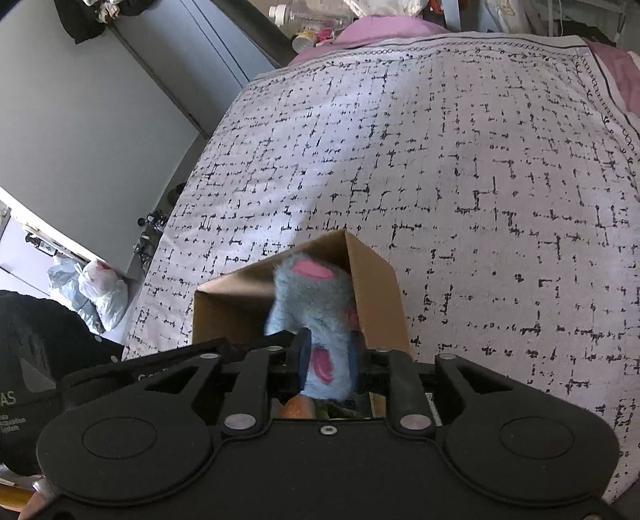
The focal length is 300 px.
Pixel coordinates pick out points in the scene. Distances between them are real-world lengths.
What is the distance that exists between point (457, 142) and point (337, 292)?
240 mm

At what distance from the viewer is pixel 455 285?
0.781ft

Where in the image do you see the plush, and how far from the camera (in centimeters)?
(316, 296), 18.0 centimeters

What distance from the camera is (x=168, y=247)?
0.433m

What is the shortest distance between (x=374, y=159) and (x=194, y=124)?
1550 millimetres

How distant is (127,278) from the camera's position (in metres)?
1.198

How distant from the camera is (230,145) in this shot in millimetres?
491

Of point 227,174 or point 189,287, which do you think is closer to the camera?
point 189,287

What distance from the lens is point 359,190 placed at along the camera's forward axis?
0.327 meters

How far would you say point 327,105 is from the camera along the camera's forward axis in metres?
0.436

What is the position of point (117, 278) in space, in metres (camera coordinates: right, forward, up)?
(-1.000, 1.160, -0.069)

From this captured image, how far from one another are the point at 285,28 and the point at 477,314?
819 mm

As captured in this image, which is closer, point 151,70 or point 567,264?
point 567,264

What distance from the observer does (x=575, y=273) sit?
0.195 metres

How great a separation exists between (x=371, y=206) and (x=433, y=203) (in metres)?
0.066

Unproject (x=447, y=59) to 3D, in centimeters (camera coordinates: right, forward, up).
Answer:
(19.3, 37.5, 33.4)

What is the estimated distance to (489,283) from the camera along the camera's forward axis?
0.741 ft

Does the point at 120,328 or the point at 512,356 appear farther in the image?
the point at 120,328
